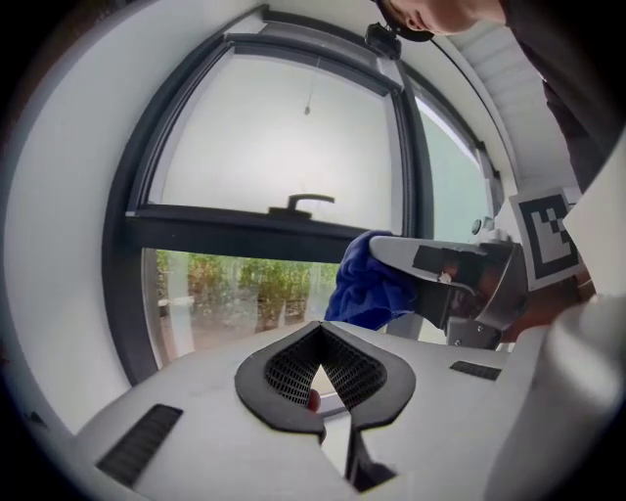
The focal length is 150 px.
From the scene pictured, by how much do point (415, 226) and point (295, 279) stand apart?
1.499 feet

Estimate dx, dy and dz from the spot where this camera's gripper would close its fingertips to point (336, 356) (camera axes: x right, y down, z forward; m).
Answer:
(0.003, 0.018, -0.026)

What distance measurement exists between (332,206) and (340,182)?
9.2 cm

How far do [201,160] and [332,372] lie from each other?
52.9 centimetres

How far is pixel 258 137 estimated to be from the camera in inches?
14.26

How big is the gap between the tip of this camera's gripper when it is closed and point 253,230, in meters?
0.291

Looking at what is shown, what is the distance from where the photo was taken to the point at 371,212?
1.656ft

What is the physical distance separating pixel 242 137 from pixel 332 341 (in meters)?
0.523

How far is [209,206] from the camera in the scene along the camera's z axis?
13.12 inches

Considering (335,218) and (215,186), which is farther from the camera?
(335,218)

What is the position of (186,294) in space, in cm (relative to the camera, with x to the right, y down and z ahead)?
(-41.1, 14.2, 35.4)

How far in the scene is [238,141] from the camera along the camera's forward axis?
34.4 centimetres

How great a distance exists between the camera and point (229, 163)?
343 mm

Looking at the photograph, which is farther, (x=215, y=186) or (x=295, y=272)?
(x=295, y=272)

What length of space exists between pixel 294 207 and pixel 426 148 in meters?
0.633

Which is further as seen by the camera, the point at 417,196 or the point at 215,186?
the point at 417,196

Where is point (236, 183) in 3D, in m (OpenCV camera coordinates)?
(-0.227, -0.177, 0.353)

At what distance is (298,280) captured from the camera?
0.469 meters

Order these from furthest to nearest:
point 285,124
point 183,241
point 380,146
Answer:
point 380,146, point 285,124, point 183,241

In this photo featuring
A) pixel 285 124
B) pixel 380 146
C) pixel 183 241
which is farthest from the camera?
pixel 380 146

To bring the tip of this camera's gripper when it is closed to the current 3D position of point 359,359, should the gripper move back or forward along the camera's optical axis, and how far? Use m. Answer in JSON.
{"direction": "back", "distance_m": 0.044}

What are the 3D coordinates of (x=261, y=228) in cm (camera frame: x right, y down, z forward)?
(-13.7, -4.7, 33.6)

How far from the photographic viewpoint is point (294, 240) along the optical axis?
371 millimetres

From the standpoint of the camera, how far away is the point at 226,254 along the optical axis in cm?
32.2

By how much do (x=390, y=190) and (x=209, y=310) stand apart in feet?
2.557

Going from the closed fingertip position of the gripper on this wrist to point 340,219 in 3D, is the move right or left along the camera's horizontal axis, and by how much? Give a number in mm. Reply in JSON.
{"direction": "right", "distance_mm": 60}

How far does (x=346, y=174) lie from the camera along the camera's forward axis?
1.525 feet
